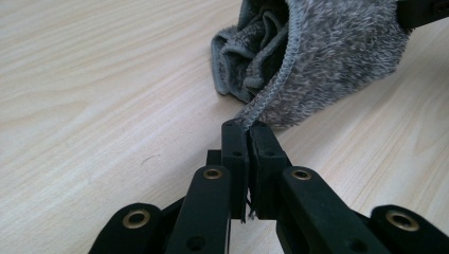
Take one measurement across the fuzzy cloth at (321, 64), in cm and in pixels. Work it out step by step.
Real size ≈ 13.7 cm
Endpoints: (212, 64), (397, 64)
Size in pixels = 397 - 212 = 185 px
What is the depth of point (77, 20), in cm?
19.2
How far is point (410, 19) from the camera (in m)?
0.162
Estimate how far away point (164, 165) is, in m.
0.137
